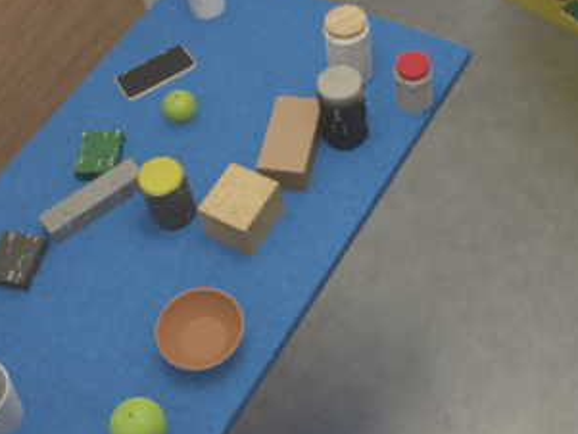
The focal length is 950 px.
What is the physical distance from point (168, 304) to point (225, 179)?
21.6 centimetres

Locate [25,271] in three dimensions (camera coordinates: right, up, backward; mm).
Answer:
(-415, -86, -1501)

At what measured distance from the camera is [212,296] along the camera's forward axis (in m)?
1.44

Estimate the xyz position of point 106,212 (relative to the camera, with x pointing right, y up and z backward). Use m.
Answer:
(-0.303, 0.009, -1.577)

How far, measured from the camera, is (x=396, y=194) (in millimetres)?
2617

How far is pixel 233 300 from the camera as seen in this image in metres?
1.42

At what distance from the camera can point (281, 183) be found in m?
1.54

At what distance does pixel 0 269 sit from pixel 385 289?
119.0 cm

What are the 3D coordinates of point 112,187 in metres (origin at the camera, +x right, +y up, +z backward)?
(-0.291, 0.050, -1.561)

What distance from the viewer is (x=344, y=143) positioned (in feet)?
5.13

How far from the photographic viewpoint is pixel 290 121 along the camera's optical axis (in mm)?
1563

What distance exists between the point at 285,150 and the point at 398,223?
1.08 meters

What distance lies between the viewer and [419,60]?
5.078ft

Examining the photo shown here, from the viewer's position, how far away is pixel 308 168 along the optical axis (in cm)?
153.1

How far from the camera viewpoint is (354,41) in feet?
5.13
